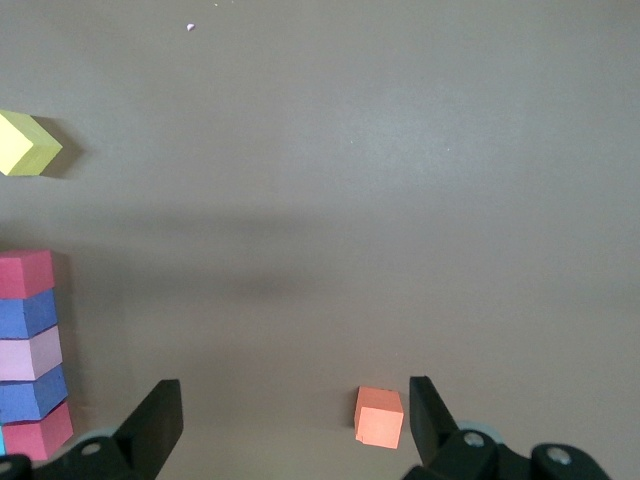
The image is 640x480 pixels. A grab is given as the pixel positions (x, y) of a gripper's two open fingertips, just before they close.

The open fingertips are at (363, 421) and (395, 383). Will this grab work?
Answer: No

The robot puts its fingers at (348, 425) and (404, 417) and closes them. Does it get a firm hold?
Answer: Yes

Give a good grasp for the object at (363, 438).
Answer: [[349, 422], [405, 408]]

